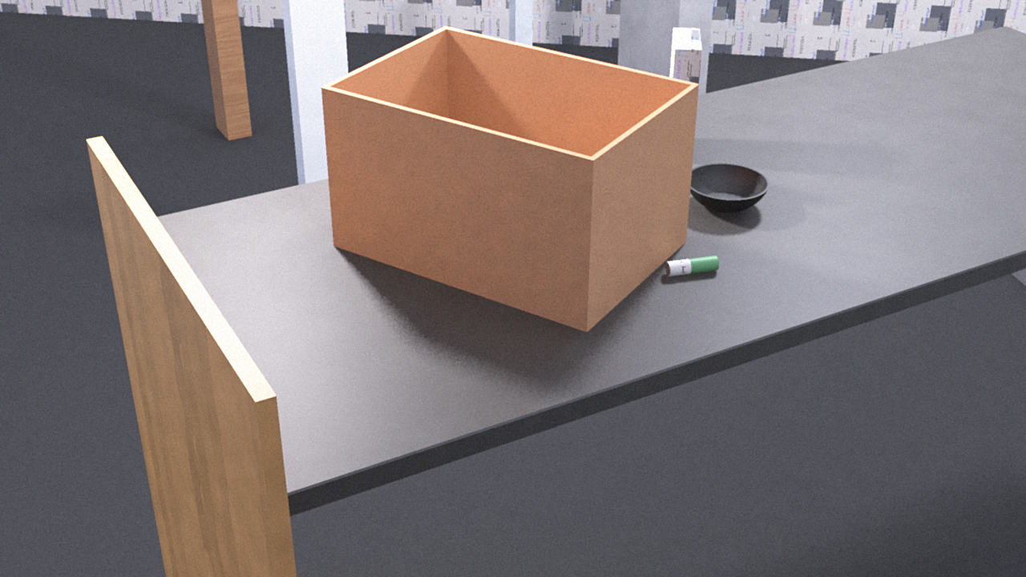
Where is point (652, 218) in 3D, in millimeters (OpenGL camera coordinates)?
(169, 85, -1570)

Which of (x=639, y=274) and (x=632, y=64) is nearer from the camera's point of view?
(x=639, y=274)

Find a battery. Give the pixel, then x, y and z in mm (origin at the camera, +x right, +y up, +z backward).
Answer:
(692, 265), at (223, 28, -1606)

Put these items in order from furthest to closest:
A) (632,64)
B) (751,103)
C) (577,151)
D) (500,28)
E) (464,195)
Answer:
(500,28) → (632,64) → (751,103) → (577,151) → (464,195)

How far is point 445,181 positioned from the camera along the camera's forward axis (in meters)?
1.520

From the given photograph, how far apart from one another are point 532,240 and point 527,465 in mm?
1283

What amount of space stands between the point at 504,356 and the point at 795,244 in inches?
18.12

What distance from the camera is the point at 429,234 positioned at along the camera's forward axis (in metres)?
1.572

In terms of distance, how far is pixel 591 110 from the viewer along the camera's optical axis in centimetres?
167.2

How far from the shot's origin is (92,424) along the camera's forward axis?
2813 millimetres

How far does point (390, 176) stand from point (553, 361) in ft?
1.032

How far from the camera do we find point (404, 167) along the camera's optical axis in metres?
1.547

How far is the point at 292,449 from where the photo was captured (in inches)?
51.62

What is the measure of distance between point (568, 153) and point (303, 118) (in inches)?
75.02

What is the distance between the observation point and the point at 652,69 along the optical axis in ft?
13.070

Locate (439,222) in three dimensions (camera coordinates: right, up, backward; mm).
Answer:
(-88, 80, -1554)

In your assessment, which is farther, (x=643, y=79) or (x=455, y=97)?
(x=455, y=97)

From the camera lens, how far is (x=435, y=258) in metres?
1.584
